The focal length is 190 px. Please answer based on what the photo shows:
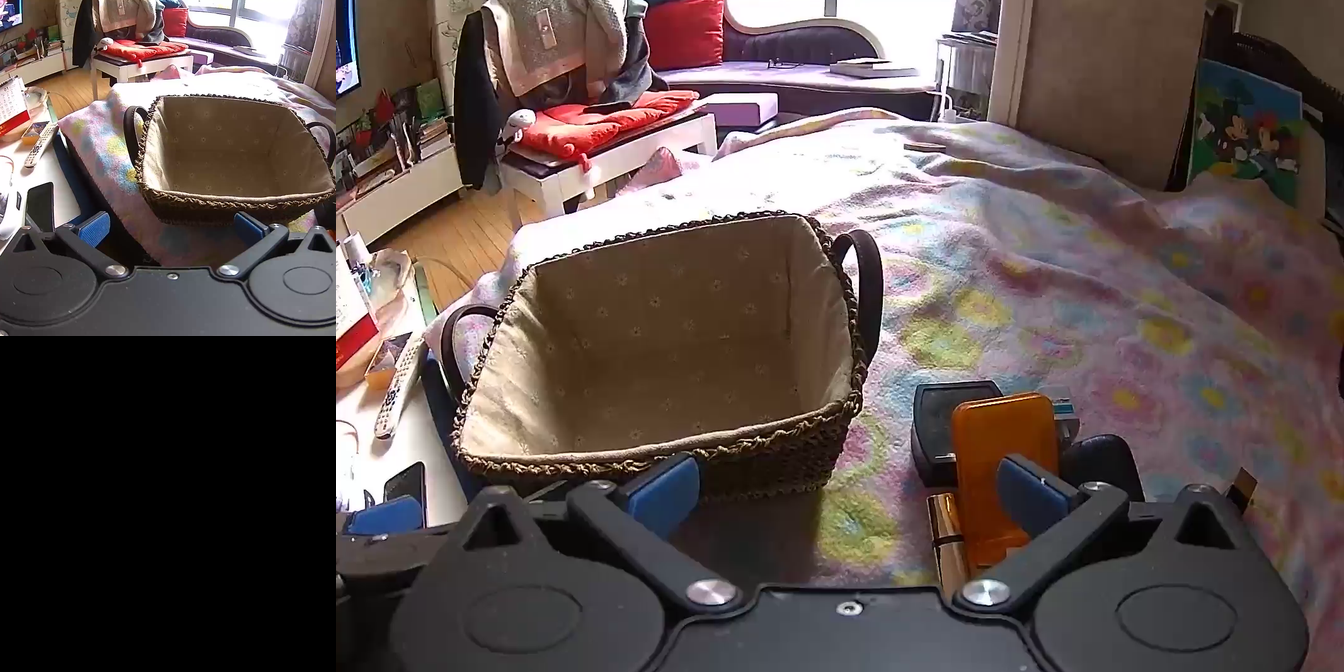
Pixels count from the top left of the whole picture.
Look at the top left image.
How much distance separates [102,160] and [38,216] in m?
0.176

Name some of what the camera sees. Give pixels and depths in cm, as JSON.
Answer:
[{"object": "side table", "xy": [50, 178], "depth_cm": 39.2}, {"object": "remote", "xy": [41, 143], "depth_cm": 44.2}]

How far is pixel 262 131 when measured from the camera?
28.5 centimetres

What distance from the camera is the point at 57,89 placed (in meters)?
1.498

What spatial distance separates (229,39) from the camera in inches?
56.60

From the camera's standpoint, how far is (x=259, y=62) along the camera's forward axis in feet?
3.474

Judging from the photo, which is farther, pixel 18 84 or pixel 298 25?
pixel 298 25

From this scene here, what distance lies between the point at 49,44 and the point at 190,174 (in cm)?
232.9

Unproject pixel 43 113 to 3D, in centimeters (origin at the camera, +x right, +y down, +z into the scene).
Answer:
(-44.6, -19.3, 56.7)

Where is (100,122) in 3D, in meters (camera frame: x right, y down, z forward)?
(-0.156, -0.104, 0.415)

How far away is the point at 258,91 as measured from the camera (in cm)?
58.2

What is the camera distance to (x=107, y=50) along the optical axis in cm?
78.2

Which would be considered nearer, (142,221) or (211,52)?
(142,221)

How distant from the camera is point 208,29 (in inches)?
60.06

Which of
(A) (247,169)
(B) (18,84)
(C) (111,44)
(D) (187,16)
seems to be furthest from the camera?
(D) (187,16)

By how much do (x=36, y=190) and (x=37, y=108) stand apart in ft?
1.378

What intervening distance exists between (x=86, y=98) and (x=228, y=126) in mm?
1331

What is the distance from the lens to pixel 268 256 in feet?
0.215
